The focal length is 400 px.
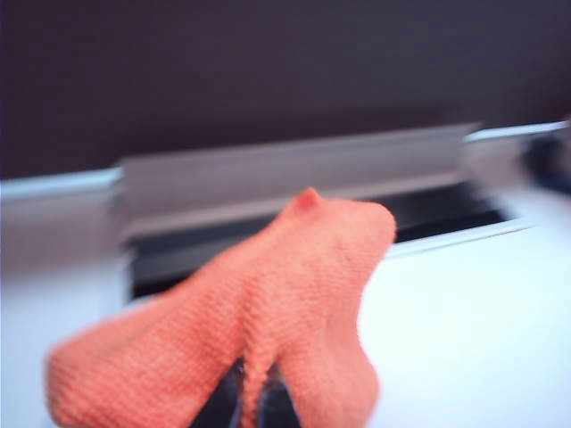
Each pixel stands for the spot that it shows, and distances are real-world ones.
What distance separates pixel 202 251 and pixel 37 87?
6.90 inches

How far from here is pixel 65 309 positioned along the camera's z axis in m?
0.288

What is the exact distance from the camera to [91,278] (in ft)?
1.018

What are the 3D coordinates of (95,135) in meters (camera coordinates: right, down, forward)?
(-0.167, -0.068, 0.345)

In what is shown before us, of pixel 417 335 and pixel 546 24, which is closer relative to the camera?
pixel 417 335

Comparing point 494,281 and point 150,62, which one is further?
point 494,281

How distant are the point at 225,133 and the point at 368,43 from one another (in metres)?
0.154

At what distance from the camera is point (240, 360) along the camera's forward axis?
0.296 feet

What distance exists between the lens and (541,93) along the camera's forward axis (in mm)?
490

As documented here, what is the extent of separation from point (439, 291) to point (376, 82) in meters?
0.207

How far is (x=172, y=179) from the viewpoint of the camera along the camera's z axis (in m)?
0.348

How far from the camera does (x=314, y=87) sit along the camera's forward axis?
0.380 m

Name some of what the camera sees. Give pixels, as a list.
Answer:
- cloth (268, 304)

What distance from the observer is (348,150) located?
39.2 cm

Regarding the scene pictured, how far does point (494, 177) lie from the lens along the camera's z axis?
47.1 cm

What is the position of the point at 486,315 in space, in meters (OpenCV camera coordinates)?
(0.154, 0.080, 0.323)

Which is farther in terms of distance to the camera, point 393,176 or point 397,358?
point 393,176

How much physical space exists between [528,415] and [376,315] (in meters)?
0.115
